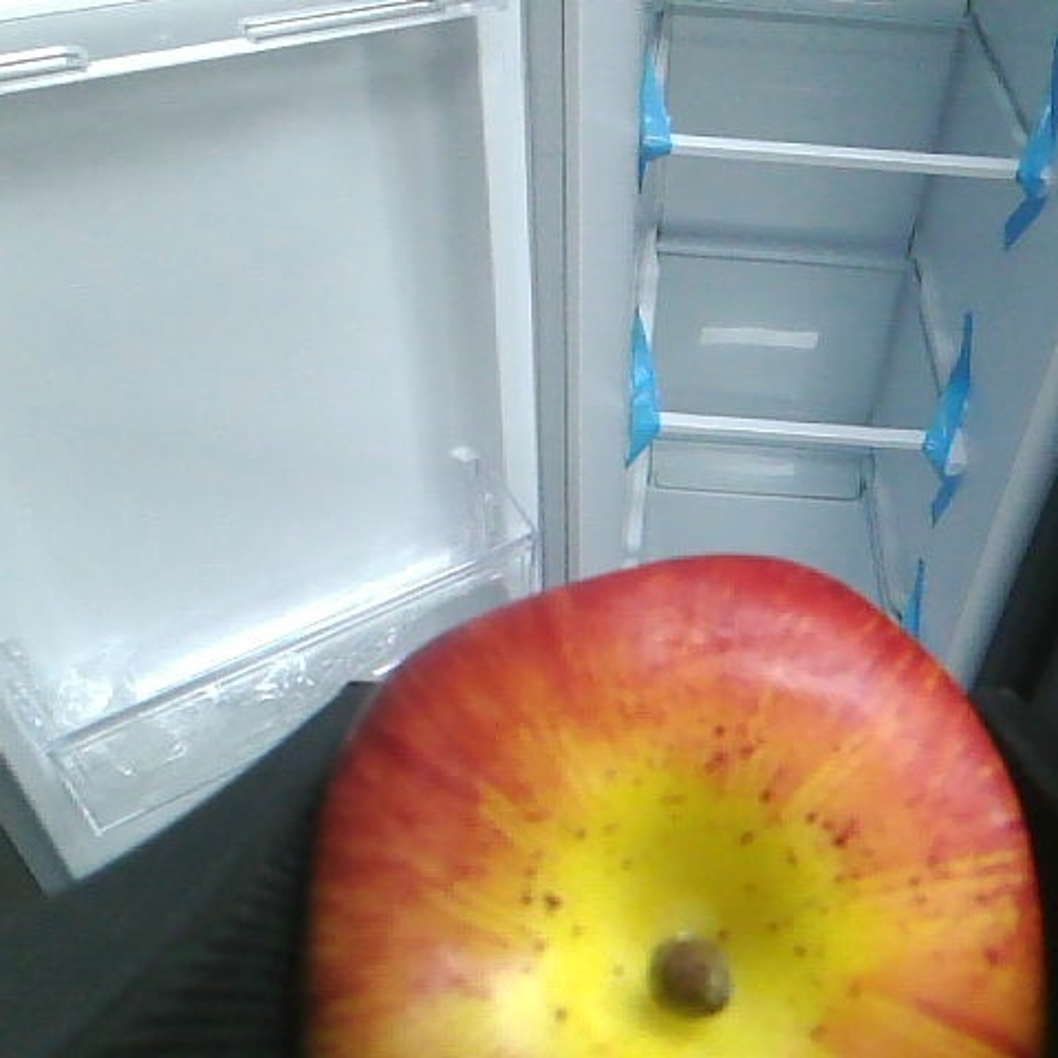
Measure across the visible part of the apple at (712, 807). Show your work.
True size ≈ 5.8 cm
Edge pixels: (327, 807), (1017, 807)
Size in pixels = 1017 − 327 = 690 px
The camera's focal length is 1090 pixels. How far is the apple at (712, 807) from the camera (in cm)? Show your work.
Depth = focal length × true size / size in pixels = 1090 × 5.8 / 690 = 9.2 cm
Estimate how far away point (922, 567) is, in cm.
109.2
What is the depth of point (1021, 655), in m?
0.90
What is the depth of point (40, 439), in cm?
50.9
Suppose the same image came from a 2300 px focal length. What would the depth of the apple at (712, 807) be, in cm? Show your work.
Depth = focal length × true size / size in pixels = 2300 × 5.8 / 690 = 19.3 cm
